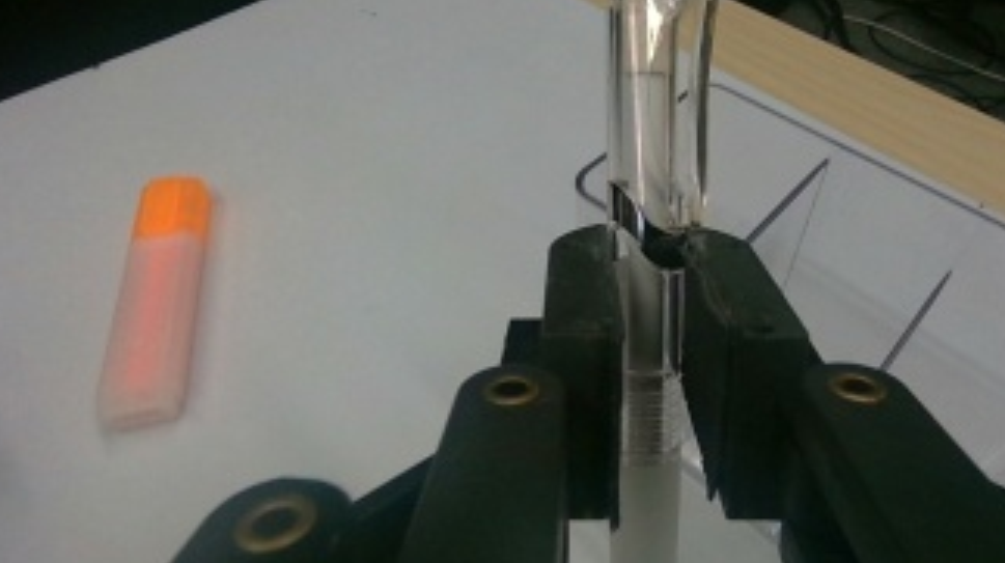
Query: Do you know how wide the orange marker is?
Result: ~1.1 in
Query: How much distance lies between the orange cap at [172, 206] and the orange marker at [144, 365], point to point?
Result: ~3.1 in
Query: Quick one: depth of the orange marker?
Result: ~9.3 in
